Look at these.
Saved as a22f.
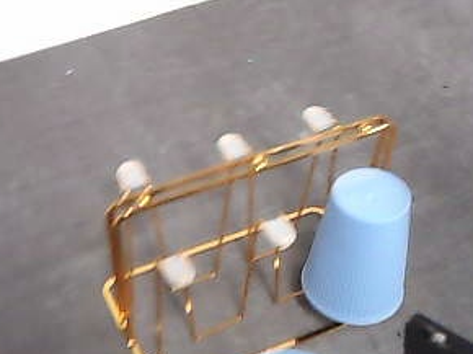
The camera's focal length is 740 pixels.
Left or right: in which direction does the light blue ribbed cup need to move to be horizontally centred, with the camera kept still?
left

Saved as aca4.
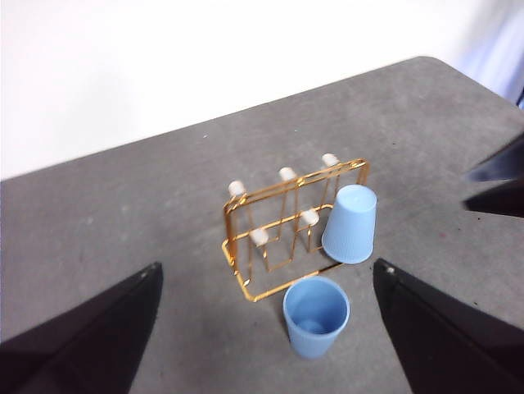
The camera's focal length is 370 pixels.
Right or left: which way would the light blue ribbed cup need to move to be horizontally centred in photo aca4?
left

